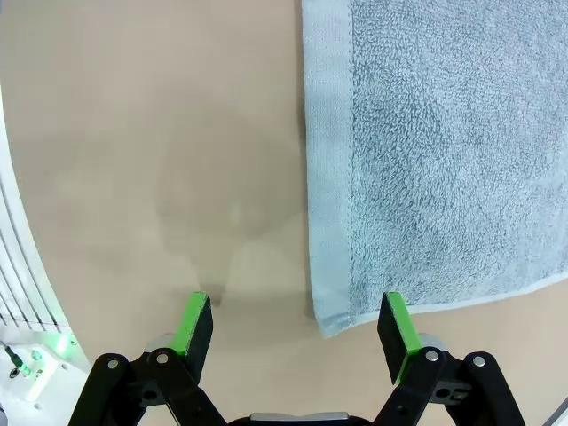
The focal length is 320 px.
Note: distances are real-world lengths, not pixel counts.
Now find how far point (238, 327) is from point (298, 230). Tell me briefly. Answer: Around 6.4 cm.
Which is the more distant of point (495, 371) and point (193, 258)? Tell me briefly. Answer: Farther: point (193, 258)
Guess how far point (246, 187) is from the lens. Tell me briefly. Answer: 13.0 cm.
